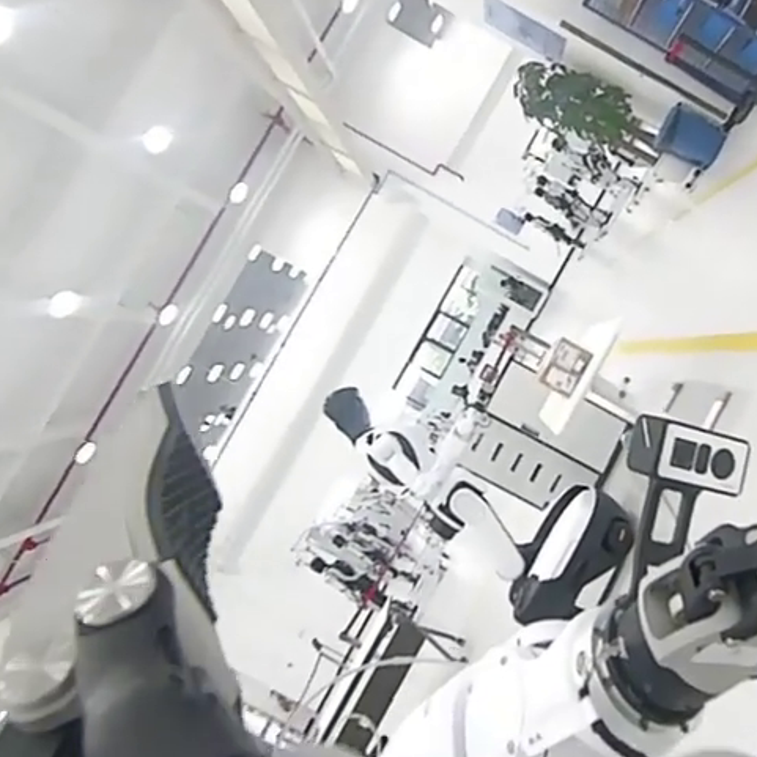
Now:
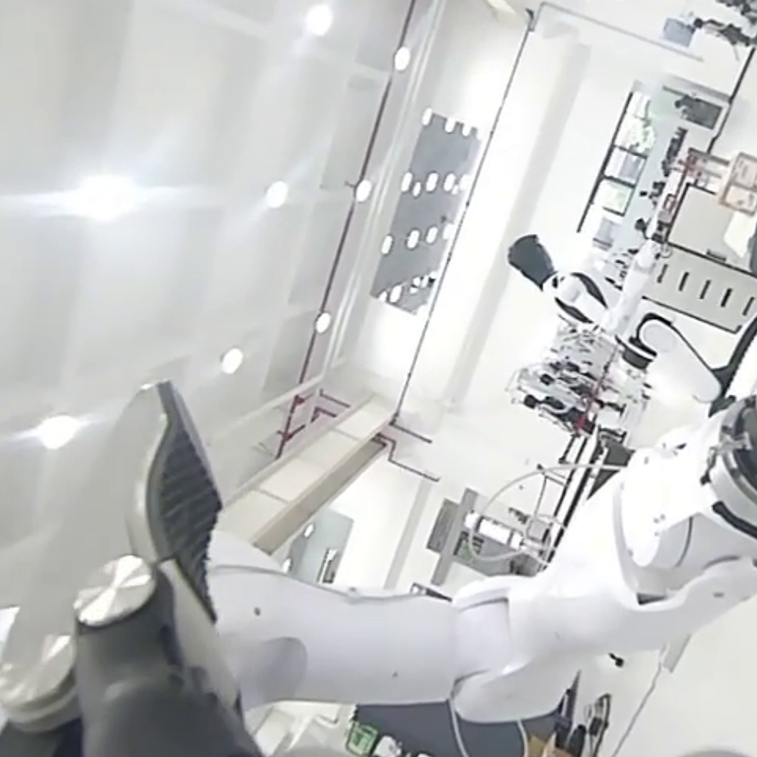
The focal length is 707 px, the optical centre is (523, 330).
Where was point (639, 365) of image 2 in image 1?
[443, 534]
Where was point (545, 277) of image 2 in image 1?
[360, 432]
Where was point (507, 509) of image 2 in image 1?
[268, 692]
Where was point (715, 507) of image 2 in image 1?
[594, 725]
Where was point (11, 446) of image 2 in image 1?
out of view
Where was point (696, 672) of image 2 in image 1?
out of view
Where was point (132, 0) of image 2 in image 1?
out of view
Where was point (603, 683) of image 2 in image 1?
out of view
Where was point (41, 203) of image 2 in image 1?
out of view
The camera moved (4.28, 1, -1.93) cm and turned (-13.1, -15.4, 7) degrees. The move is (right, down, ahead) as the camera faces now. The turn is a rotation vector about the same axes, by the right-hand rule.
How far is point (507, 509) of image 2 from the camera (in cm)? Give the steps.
In image 1: (268, 692)
Lens distortion: small
Corrected for the turn = (268, 692) rotated by (13.1, 15.4, -7) degrees = (511, 508)
Parallax in x = 511 - 507 = 4 px, too small to triangulate
Estimated depth: about 725.4 cm
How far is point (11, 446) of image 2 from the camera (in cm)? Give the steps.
In image 1: out of view, so can't triangulate
Estimated depth: about 511.8 cm
